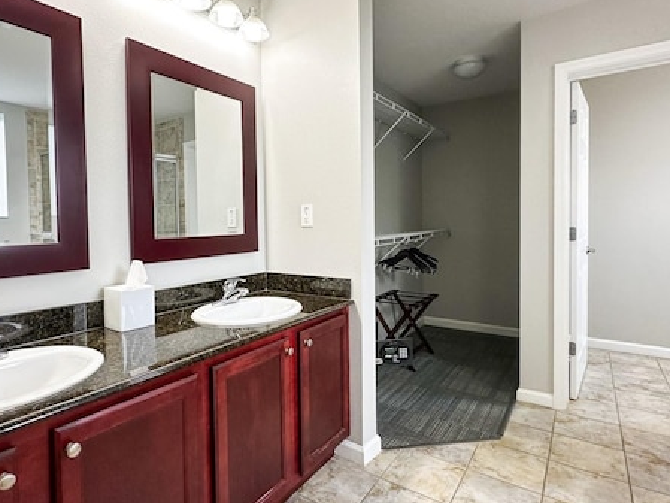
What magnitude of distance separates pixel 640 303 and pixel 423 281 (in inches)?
72.8

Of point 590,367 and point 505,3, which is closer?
point 505,3

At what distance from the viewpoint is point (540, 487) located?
197 cm

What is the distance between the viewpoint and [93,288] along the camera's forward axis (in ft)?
4.71

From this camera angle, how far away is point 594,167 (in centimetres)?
377

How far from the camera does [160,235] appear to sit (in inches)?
66.4

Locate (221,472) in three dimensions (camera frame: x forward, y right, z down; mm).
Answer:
(1326, -385, 728)

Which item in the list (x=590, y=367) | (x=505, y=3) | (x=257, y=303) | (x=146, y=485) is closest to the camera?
(x=146, y=485)

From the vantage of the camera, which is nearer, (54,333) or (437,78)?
(54,333)

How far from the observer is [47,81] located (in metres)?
1.27

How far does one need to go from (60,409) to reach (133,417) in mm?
215

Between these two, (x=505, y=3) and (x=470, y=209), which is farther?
(x=470, y=209)

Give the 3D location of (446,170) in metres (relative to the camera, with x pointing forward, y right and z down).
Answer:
(4.53, 1.19, -0.90)

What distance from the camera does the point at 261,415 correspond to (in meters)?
1.50

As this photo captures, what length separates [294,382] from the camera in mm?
1672

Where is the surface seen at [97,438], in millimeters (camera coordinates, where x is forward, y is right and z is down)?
(942, -588, 457)

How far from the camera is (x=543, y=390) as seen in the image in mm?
2797

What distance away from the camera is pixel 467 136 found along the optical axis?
14.4 feet

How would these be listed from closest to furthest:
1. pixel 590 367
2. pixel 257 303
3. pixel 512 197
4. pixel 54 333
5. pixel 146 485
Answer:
pixel 146 485, pixel 54 333, pixel 257 303, pixel 590 367, pixel 512 197

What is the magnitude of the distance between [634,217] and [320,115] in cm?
307

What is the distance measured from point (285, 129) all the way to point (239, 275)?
838 millimetres

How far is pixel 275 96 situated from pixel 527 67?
5.48 feet

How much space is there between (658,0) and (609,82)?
4.64ft
